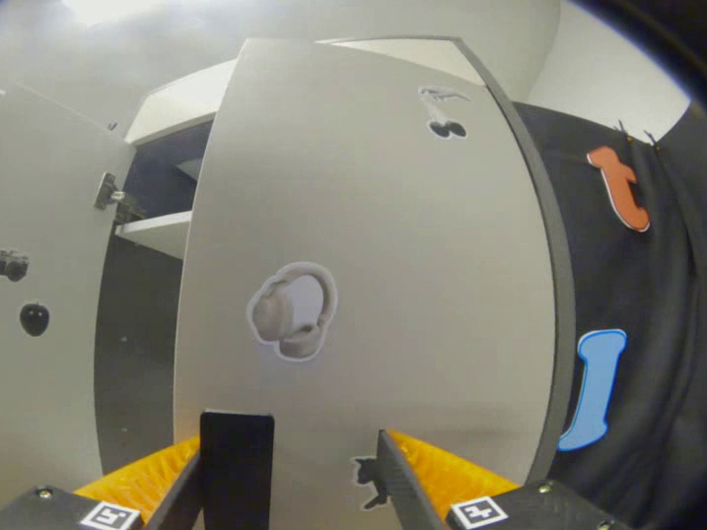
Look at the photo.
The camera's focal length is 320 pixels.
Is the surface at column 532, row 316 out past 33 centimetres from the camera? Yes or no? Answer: no
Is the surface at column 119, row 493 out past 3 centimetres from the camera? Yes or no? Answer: yes
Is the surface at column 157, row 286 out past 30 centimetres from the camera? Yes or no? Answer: yes
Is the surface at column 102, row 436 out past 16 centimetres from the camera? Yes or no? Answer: yes
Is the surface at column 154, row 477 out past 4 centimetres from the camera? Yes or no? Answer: yes
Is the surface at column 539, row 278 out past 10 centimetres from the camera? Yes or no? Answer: yes
